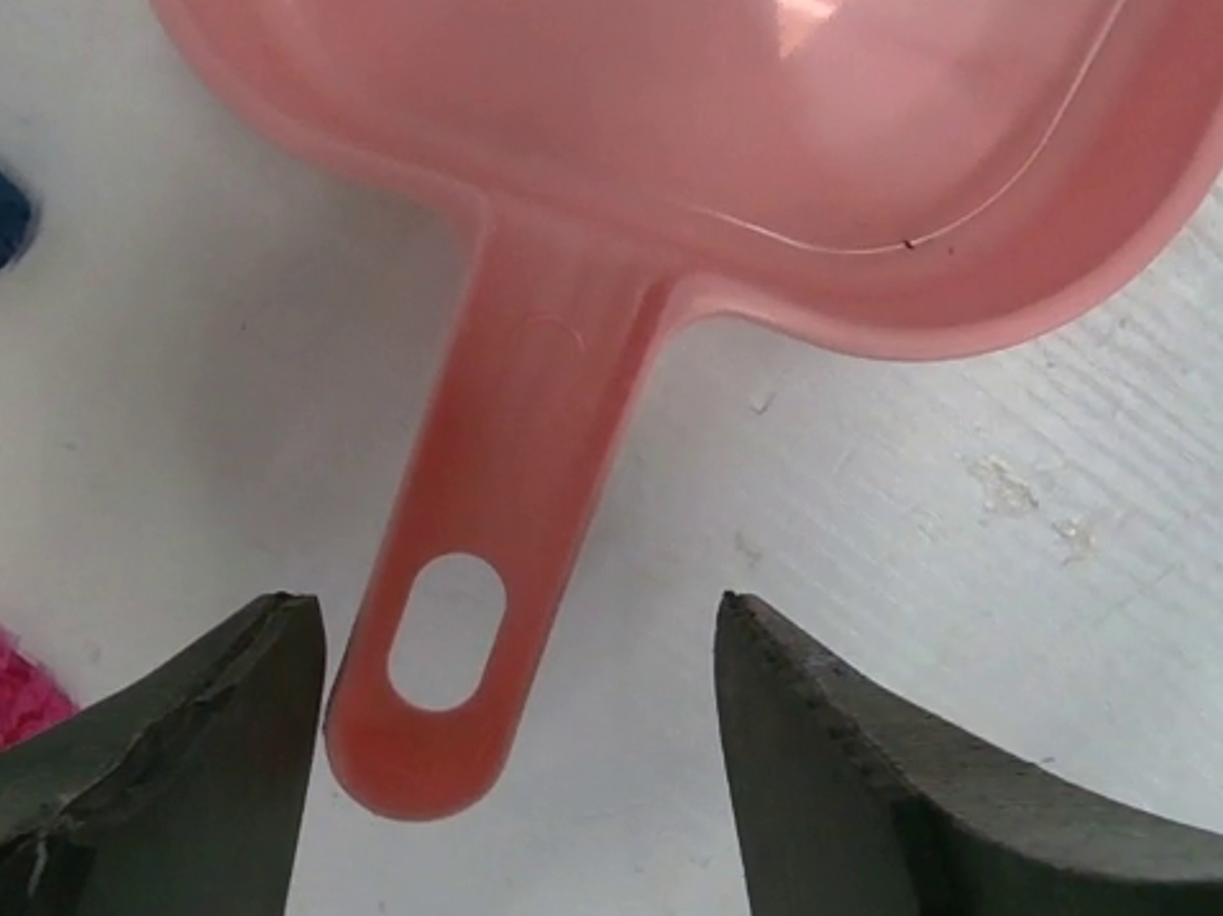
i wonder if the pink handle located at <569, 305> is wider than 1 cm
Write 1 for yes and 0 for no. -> 1
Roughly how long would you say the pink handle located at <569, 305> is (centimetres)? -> Around 8.4 cm
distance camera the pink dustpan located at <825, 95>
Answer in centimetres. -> Around 16.1 cm
